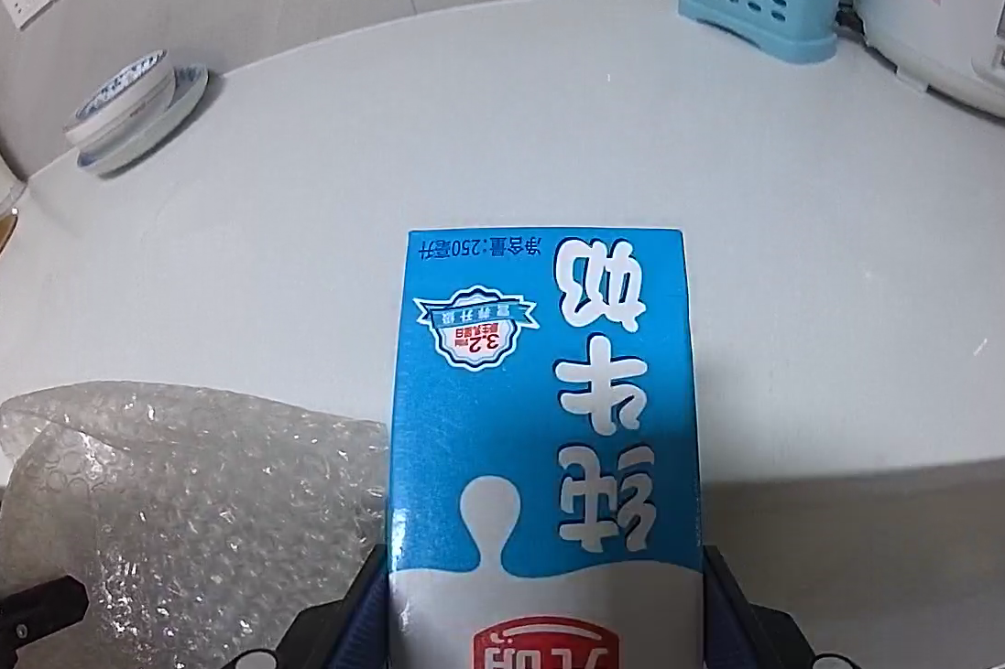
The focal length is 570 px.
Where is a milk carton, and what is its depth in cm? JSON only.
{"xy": [544, 463], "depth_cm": 11.1}
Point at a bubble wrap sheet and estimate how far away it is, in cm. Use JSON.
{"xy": [203, 517], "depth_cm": 14.7}
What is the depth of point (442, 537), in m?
0.107
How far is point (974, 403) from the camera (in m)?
0.225
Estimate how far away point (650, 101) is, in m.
0.363
